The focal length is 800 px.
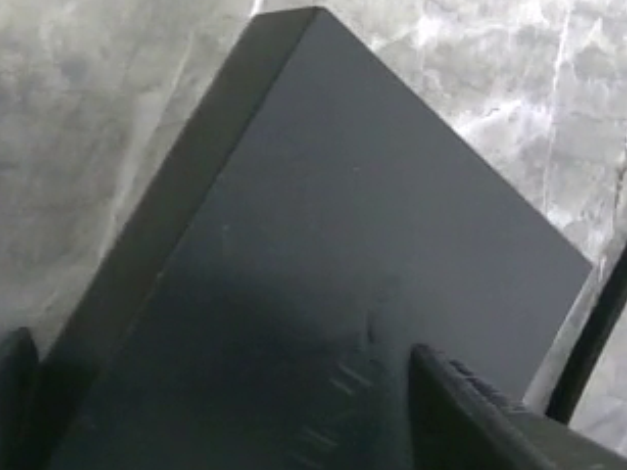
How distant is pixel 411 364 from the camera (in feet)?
0.486

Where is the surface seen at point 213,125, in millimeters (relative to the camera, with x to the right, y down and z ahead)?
(-18, -19, 141)

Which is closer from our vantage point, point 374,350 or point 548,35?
point 374,350

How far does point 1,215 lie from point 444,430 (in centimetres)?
8.7

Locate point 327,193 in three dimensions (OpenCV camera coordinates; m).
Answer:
(0.002, -0.007, 0.146)

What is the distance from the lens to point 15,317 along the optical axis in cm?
14.8

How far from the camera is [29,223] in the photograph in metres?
0.146

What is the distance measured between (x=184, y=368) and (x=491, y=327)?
0.240 feet

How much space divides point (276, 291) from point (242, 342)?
0.036 feet

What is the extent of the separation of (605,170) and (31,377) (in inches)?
6.62

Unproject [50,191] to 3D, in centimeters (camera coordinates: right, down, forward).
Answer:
(-5.0, -0.8, 14.8)

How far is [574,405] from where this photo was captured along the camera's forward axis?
0.235 metres

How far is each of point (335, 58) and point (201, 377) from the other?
0.060 m

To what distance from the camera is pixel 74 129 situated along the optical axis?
148 millimetres

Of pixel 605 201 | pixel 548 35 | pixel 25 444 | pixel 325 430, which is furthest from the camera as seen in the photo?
pixel 605 201

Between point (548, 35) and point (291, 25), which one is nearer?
point (291, 25)

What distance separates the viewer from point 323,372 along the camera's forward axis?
0.504 feet

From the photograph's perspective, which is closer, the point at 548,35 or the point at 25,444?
the point at 25,444

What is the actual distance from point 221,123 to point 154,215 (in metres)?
0.020

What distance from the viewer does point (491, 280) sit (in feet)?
0.571

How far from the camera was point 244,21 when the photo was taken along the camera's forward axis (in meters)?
0.164

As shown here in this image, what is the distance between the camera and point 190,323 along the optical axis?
135 mm

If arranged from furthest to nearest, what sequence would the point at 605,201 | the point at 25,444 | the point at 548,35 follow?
the point at 605,201 → the point at 548,35 → the point at 25,444
